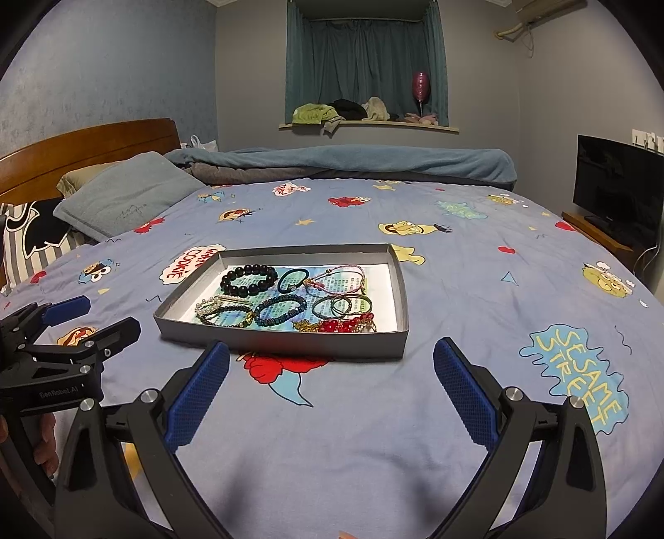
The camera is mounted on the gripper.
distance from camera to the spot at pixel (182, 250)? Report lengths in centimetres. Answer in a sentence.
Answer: The camera is 50.9 cm from the spot at pixel (182, 250).
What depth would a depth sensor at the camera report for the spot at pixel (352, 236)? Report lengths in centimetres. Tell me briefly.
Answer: About 50.9 cm from the camera.
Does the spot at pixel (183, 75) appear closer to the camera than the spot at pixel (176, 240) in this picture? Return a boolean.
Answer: false
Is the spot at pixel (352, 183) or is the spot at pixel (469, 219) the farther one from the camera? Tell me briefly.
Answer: Probably the spot at pixel (352, 183).
